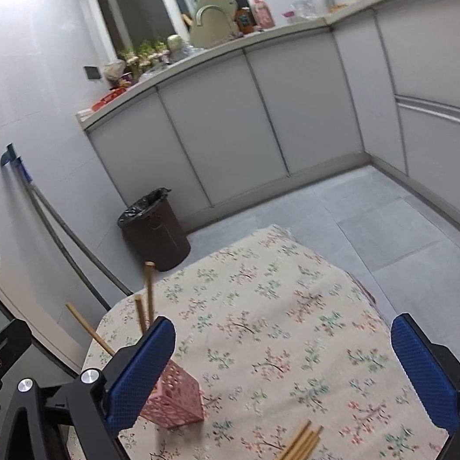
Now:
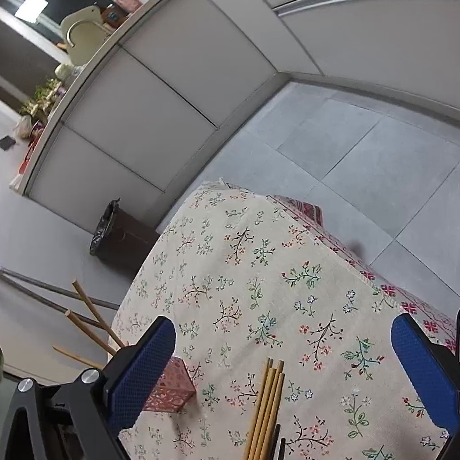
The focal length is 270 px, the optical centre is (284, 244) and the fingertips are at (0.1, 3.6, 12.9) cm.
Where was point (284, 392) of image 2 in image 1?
[313, 454]
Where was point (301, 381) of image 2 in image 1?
[336, 449]
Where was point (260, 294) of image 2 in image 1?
[317, 359]
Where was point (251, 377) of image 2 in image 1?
[281, 430]
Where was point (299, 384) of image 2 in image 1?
[332, 451]
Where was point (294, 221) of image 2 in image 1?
[370, 308]
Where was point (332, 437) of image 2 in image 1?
out of view
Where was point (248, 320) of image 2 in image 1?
[295, 377]
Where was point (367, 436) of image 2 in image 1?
out of view
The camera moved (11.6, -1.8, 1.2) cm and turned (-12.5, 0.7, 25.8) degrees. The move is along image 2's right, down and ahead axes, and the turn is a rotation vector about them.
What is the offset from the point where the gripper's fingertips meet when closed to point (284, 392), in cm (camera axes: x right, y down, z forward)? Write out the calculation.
Same point in image 1: (313, 454)
Lens distortion: too large to triangulate
Depth by eye ≈ 26.2 cm
Right of the camera ≈ 0.1 cm
Down from the camera ≈ 16.1 cm
Offset = (right, down, depth) - fingertips = (0.1, 16.1, 26.2) - (0.1, 3.6, 12.9) = (0.0, 12.5, 13.3) cm
Between the fingers? no
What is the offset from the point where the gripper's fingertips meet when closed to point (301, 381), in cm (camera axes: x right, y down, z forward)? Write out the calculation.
Same point in image 1: (336, 449)
Lens distortion: too large to triangulate
Depth by eye ≈ 25.6 cm
Right of the camera ≈ 1.9 cm
Down from the camera ≈ 14.3 cm
Offset = (right, down, depth) - fingertips = (1.9, 14.3, 25.6) - (0.1, 3.6, 12.9) = (1.8, 10.7, 12.7) cm
Between the fingers? no
